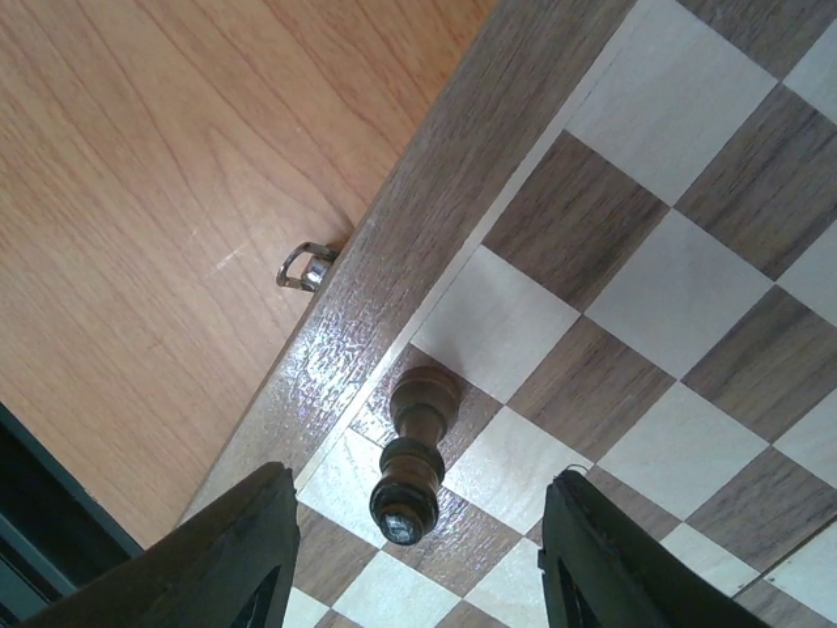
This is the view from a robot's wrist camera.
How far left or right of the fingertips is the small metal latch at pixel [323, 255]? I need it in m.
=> Left: 0.028 m
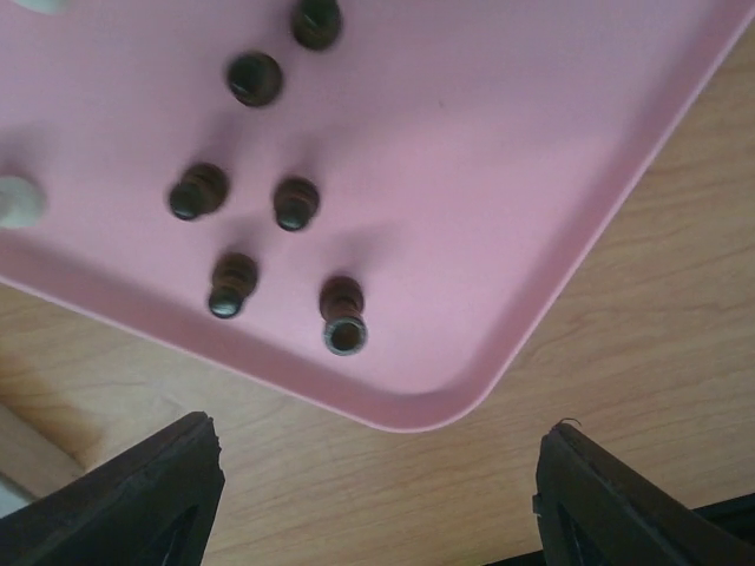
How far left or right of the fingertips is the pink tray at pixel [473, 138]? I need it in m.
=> Right: 0.029 m
